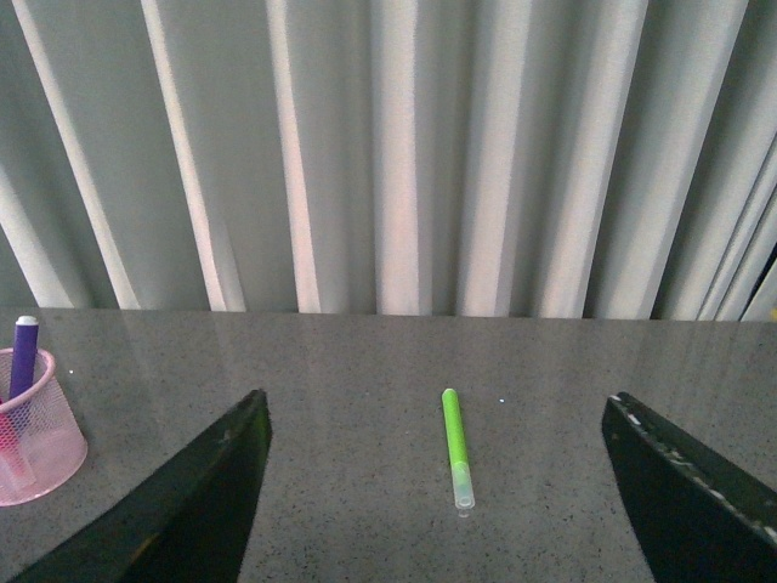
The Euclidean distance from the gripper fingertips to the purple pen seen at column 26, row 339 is 421 mm.
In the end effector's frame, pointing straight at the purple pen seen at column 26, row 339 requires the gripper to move down.
